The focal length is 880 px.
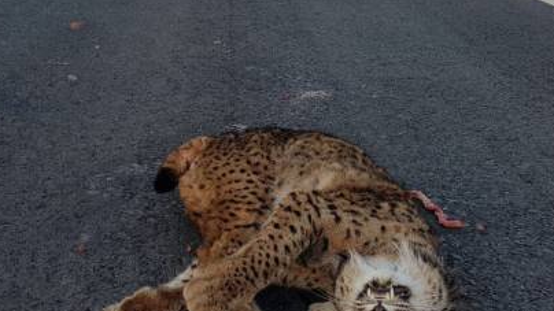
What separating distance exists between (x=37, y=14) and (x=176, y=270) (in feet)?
12.7

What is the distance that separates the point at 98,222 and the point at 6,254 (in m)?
0.31

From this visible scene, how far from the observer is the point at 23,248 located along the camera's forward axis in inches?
95.9

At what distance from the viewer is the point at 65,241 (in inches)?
97.8

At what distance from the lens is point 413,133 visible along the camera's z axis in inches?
136

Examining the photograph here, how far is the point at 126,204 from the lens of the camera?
2.74 metres

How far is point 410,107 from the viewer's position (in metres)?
3.78

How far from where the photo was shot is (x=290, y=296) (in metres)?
2.26

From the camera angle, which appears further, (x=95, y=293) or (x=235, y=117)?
(x=235, y=117)

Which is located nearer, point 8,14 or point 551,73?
point 551,73

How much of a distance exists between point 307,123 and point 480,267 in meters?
1.25

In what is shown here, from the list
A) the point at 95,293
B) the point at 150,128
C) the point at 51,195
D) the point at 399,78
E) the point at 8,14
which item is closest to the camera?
the point at 95,293

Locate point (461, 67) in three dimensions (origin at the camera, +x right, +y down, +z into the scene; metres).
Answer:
(0.93, -0.44, 4.48)

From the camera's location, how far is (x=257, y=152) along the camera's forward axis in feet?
8.61

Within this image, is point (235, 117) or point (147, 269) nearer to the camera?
point (147, 269)

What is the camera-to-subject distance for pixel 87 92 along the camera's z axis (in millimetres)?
3959

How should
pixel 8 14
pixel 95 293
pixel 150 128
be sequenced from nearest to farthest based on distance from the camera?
pixel 95 293, pixel 150 128, pixel 8 14

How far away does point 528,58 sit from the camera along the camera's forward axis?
15.4 ft

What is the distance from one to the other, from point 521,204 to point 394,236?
773mm

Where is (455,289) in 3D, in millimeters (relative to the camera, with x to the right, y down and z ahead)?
(433, 325, 2176)

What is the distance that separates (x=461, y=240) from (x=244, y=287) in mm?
768

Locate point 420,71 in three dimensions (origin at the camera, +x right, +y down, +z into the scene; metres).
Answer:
(0.71, -0.42, 4.39)

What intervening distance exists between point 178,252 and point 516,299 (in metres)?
0.89
